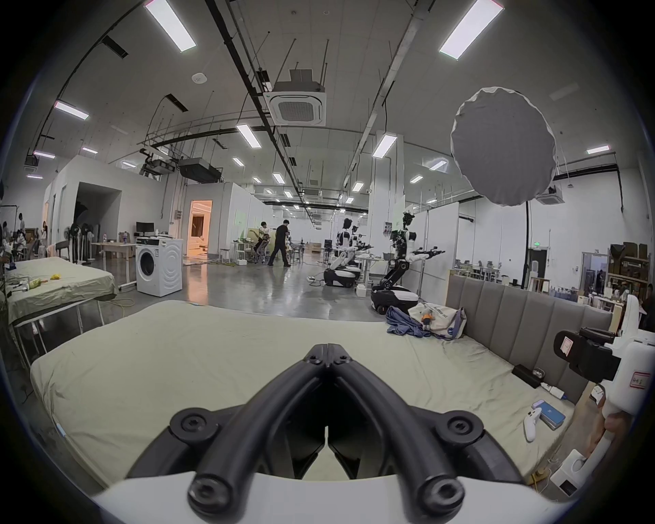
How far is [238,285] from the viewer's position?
3628 mm

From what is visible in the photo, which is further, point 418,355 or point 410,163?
point 410,163

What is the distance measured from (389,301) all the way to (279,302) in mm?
1659

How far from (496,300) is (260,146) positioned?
550.9cm

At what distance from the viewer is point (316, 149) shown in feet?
20.933

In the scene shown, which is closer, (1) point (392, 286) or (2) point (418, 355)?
(2) point (418, 355)

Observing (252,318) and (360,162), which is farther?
(360,162)

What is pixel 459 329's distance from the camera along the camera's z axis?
91.7 cm

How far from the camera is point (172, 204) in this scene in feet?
17.922

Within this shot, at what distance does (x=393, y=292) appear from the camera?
2.649 meters

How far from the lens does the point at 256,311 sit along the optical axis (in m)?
2.422

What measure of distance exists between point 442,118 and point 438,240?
395.3 cm

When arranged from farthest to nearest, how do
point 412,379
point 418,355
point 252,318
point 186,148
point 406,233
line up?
1. point 186,148
2. point 406,233
3. point 252,318
4. point 418,355
5. point 412,379

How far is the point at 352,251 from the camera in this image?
4.293 metres

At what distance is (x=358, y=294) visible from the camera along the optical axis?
372.2 cm

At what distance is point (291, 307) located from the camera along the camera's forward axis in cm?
277.3

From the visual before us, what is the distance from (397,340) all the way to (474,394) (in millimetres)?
497

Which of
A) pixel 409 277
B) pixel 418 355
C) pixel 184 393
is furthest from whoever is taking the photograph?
pixel 409 277

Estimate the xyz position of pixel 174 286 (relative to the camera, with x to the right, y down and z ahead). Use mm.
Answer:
(-2381, 370, 2385)

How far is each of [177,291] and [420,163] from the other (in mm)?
8182

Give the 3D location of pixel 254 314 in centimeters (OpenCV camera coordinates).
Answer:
(-45.1, 31.6, 110.8)

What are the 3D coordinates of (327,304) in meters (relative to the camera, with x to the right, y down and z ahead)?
(-0.003, 0.669, 3.046)

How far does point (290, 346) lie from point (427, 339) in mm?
726
